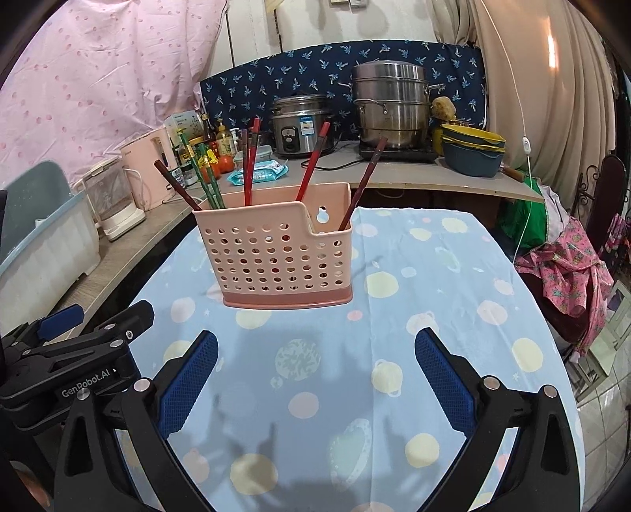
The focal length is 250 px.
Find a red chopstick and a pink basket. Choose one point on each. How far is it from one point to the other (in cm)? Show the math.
Red chopstick: pixel (384, 139), depth: about 25.8 cm
Pink basket: pixel (277, 253), depth: about 27.7 cm
Gap across the image: about 18.7 cm
Depth gap = 27.7 - 25.8 = 1.9 cm
Straight-line distance = sqrt(gap across the image^2 + depth gap^2) = sqrt(18.7^2 + 1.9^2) = 18.8 cm
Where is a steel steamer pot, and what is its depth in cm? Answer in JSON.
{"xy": [391, 91], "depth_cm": 61.6}
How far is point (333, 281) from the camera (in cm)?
30.5
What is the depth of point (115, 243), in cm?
48.9
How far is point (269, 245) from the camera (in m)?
0.27
